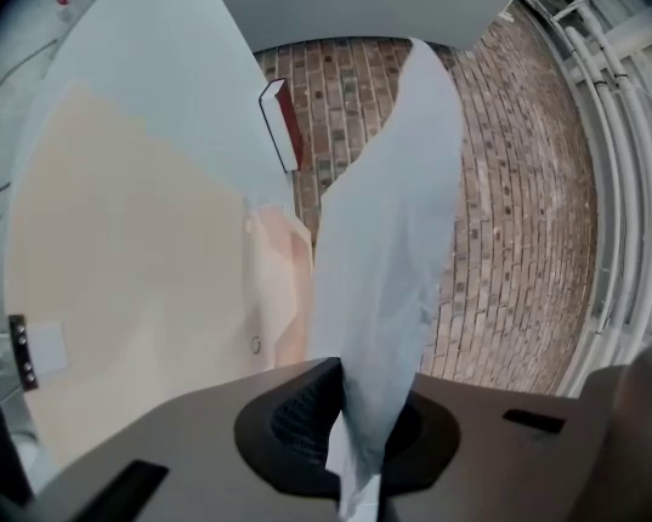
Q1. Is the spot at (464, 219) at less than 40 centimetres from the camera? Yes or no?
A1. No

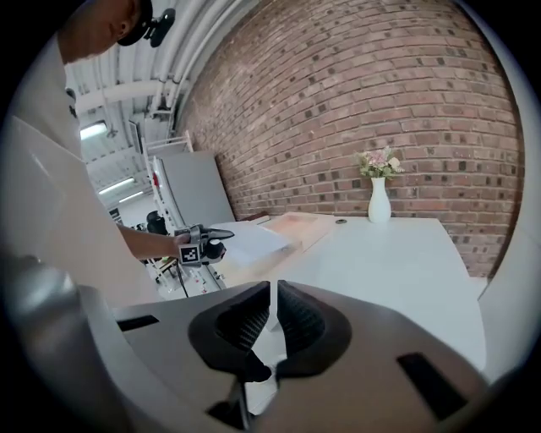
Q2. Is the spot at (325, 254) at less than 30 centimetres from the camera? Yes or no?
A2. No

